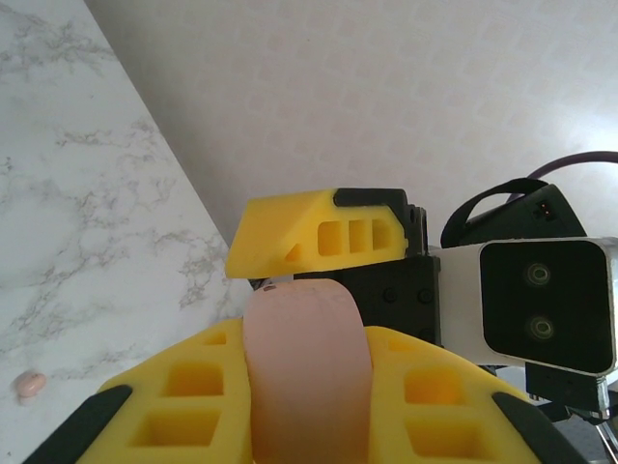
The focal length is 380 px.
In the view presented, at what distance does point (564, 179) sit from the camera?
60.7 centimetres

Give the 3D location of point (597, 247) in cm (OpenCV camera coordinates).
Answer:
(9.1, 0.5, 11.7)

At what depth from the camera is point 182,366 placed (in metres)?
0.073

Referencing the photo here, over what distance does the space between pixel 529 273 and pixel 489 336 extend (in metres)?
0.030

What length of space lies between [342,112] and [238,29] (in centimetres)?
21.4

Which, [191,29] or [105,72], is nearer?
[105,72]

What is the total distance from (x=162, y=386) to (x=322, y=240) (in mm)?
68

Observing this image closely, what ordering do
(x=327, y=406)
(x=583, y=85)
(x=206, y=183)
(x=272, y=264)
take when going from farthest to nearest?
(x=206, y=183) > (x=583, y=85) > (x=272, y=264) > (x=327, y=406)

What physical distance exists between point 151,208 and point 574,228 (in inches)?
20.29

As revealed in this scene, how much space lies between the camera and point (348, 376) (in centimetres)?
7.2

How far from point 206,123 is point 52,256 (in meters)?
0.371

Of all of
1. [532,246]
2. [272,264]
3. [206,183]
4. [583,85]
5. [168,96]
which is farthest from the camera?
[206,183]

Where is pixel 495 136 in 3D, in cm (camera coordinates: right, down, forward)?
(29.9, -14.9, 59.2)

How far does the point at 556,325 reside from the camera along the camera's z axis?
0.126m

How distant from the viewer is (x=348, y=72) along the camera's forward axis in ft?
1.966

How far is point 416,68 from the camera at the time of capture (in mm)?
576

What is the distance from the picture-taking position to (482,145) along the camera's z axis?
60.1 cm

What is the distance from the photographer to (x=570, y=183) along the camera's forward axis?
0.607 meters

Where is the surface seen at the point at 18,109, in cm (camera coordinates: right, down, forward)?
(-32.3, -13.6, 41.8)

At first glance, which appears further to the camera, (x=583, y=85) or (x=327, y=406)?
(x=583, y=85)

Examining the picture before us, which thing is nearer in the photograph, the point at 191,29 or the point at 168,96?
the point at 191,29

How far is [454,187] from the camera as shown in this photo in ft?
2.088

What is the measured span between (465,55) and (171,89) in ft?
1.614
